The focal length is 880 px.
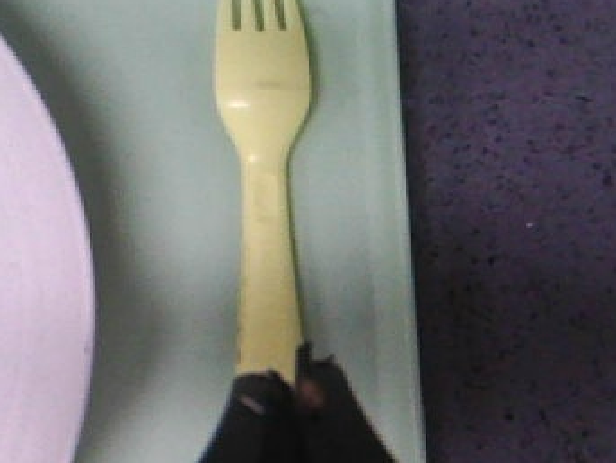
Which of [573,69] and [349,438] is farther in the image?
[573,69]

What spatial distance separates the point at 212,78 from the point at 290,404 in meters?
0.153

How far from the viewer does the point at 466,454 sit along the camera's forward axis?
237 mm

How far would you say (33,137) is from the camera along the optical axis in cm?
21.1

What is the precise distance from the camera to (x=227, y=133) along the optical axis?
0.785 ft

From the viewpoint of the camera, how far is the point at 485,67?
24.8 centimetres

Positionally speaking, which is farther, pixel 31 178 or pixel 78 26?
pixel 78 26

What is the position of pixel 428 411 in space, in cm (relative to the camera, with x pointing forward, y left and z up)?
(23.7, -3.2, -4.8)

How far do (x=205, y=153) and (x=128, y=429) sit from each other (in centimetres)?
7.5

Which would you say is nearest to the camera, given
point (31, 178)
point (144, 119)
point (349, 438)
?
point (349, 438)

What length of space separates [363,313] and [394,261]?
0.016 m

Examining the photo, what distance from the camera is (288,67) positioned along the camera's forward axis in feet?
0.770

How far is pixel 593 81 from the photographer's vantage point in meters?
0.250

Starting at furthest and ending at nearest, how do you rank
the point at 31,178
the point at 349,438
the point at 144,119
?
the point at 144,119 → the point at 31,178 → the point at 349,438

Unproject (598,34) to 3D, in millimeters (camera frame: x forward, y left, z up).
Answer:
(251, -82, 55)

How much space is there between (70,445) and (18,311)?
43 mm

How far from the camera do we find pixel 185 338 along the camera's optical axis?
233mm

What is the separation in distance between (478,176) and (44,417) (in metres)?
0.130

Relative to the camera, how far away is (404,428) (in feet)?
0.759

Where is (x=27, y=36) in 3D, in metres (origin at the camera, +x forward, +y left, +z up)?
(0.237, 0.076, 0.053)

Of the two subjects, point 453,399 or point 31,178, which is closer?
point 31,178

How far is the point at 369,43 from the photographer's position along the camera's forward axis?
0.797ft
